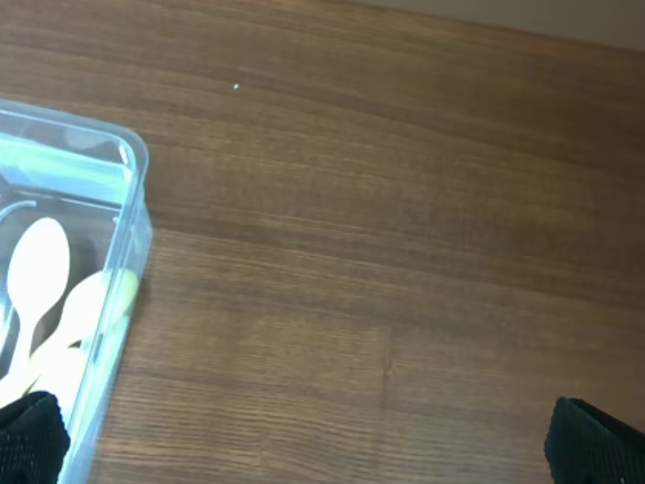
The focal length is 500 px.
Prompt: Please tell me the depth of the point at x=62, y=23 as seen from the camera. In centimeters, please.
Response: 39.3

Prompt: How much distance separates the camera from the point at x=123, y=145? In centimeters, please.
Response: 25.8

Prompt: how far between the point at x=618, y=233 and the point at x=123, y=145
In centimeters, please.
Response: 38.1

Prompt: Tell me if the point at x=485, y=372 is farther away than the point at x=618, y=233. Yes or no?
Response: no

